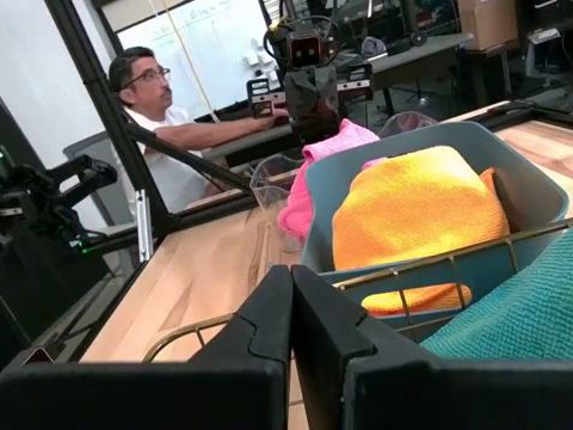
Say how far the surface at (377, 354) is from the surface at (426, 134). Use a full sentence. The direct distance between the surface at (377, 354) and the surface at (426, 134) works out to 42.2 cm.
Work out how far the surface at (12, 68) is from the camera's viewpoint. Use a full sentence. The distance between the lens and the surface at (12, 68) is 251.7 cm.
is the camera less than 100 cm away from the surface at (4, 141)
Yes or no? no
